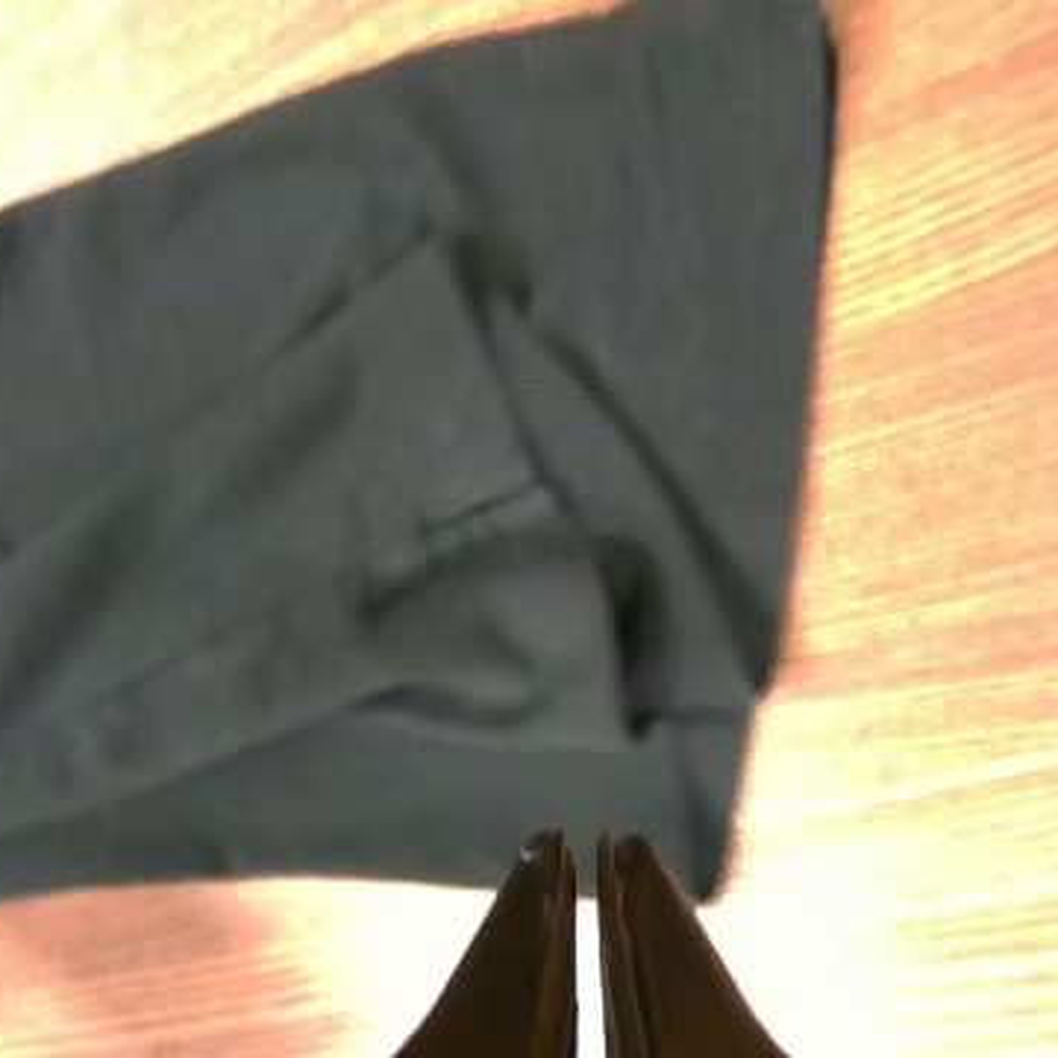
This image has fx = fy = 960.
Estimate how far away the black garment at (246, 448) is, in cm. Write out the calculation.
Actual span ≈ 25.5 cm
Edges: (220, 130), (281, 871)
Span in the image = sqrt((281 - 220)^2 + (871 - 130)^2) = 744 px
Depth = focal length * actual span / span in the image = 960 * 25.5 / 744 = 32.9 cm
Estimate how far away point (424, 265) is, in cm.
29.8
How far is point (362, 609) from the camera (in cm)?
30.9
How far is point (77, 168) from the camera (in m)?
0.35
